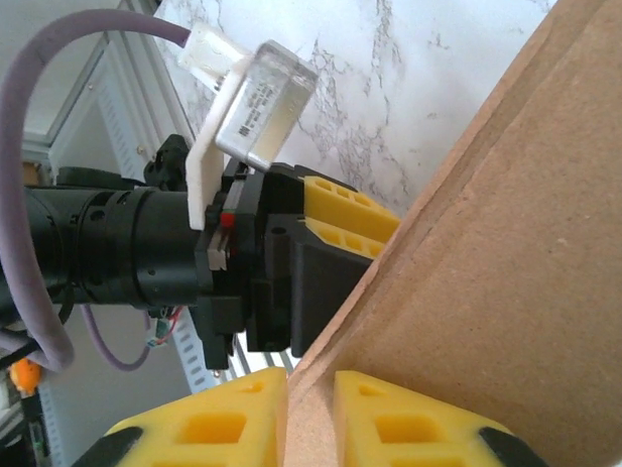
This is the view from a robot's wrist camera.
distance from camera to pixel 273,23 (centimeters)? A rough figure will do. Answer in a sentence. Looking through the camera, pixel 273,23 is about 33cm away.
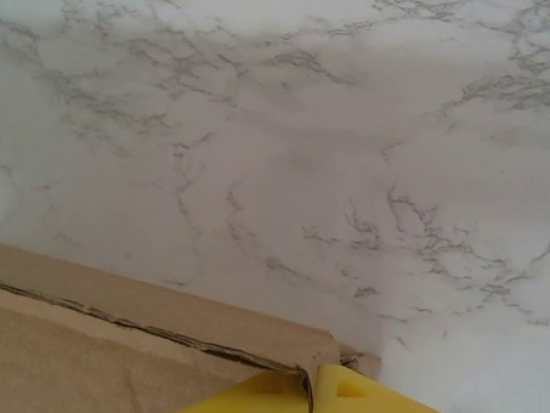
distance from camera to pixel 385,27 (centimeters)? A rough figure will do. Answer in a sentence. Looking through the camera, pixel 385,27 is about 31cm away.
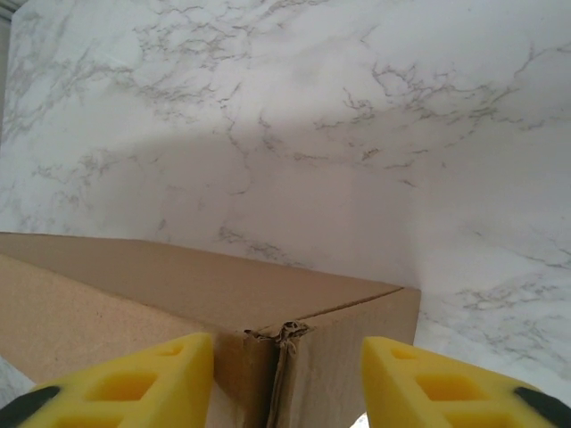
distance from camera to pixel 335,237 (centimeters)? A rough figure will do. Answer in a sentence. Looking through the camera, pixel 335,237 is about 25cm away.
